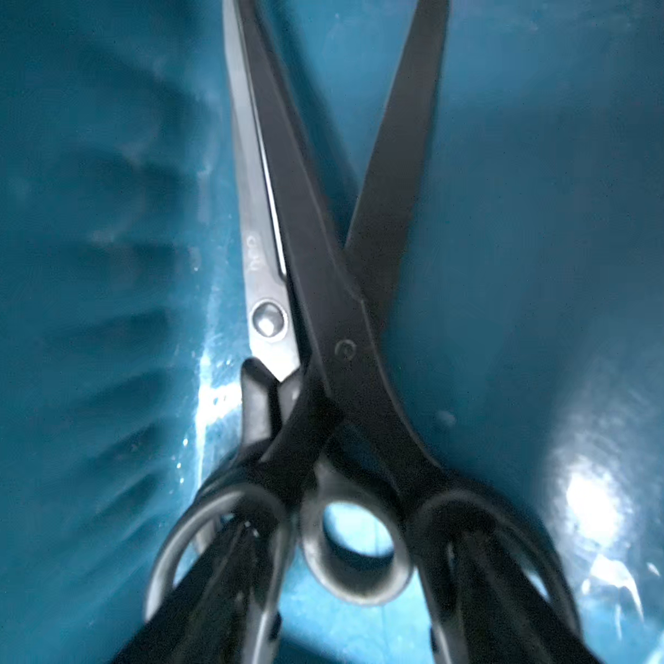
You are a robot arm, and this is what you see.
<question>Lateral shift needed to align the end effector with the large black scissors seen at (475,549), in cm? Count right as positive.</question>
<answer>2.9</answer>
